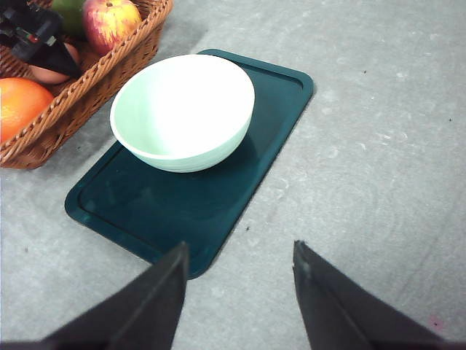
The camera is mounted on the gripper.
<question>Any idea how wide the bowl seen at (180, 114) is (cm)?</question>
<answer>12.8 cm</answer>
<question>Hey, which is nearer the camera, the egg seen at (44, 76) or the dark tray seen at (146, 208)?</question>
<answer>The dark tray</answer>
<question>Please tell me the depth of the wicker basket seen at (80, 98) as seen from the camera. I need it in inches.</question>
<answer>13.9 in</answer>
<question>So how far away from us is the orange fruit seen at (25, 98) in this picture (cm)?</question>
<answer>32.7 cm</answer>
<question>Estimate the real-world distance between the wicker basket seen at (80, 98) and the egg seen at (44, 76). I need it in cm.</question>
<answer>8.0 cm</answer>
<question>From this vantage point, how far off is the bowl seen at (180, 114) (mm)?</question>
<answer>353 mm</answer>
